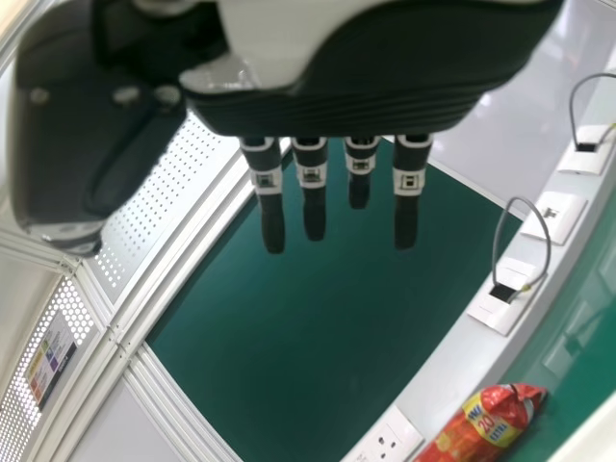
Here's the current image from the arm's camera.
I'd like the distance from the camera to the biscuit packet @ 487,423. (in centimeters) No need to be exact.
I'd say 20 cm.
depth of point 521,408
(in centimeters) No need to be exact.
Roughly 20 cm.
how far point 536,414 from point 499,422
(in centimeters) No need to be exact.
They're about 4 cm apart.
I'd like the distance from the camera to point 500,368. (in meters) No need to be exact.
About 0.34 m from the camera.
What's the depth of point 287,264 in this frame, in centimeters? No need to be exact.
Point 287,264 sits about 61 cm away.
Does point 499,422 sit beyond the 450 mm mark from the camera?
No.
